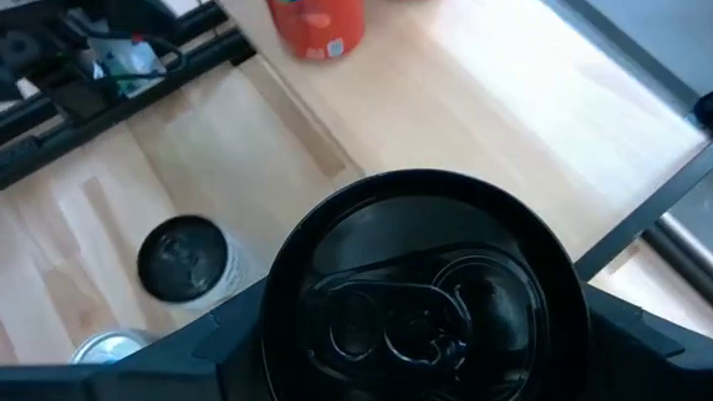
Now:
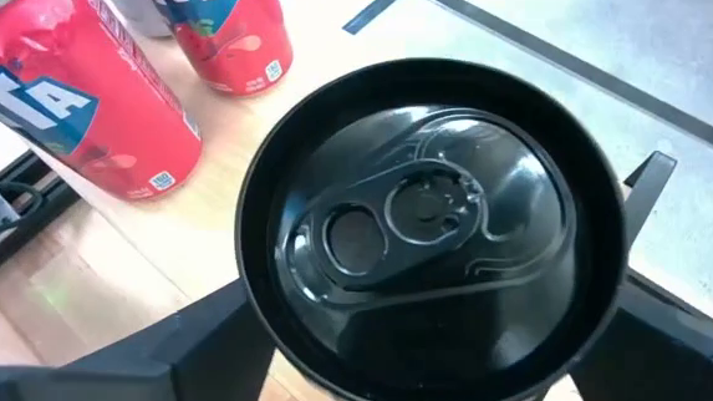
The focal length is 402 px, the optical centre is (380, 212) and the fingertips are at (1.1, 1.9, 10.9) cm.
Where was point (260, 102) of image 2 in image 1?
[414, 7]
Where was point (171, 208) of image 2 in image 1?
[331, 74]
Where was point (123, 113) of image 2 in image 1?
out of view
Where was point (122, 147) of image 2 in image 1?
[327, 8]
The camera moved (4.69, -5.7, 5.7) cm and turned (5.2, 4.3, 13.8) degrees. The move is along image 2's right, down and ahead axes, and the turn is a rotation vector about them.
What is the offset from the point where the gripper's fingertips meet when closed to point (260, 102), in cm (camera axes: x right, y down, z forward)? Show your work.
In image 1: (414, 7)
Lens distortion: small
Corrected for the turn = (414, 7) rotated by (-5.2, -4.3, -13.8) degrees = (340, 52)
Parallax in x = 340 − 260 = 80 px
Pixels from centre = 340 − 380 = -40 px
Depth = (focal length × move right − pixels from centre × move ahead) ÷ parallax = (402 × 4.69 − (-40) × 5.7) ÷ 80 = (1885.38 − (-228)) ÷ 80 = 2113.38 ÷ 80 = 26.4 cm
Right of the camera = (x − centre x) × depth ÷ focal length = (260 − 380) × 26.4 ÷ 402 = -7.9 cm
Down from the camera = (y − centre y) × depth ÷ focal length = (102 − 212) × 26.4 ÷ 402 = -7.2 cm
Offset = (right, down, depth) − fingertips = (-7.9, -7.2, 26.4) − (1.1, 1.9, 10.9) = (-9.0, -9.1, 15.5) cm
Between the fingers? no
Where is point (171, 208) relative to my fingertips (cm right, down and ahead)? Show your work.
In image 1: (331, 74)
Lens distortion: small
Corrected for the turn = (331, 74) rotated by (-5.2, -4.3, -13.8) degrees = (275, 131)
Parallax in x = 275 − 171 = 104 px
Pixels from centre = 275 − 380 = -105 px
Depth = (focal length × move right − pixels from centre × move ahead) ÷ parallax = (402 × 4.69 − (-105) × 5.7) ÷ 104 = (1885.38 − (-598.5)) ÷ 104 = 2483.88 ÷ 104 = 23.9 cm
Right of the camera ≈ -12.6 cm
Down from the camera ≈ -0.2 cm
Offset = (right, down, depth) − fingertips = (-12.6, -0.2, 23.9) − (1.1, 1.9, 10.9) = (-13.7, -2.1, 13.0) cm
Between the fingers? no
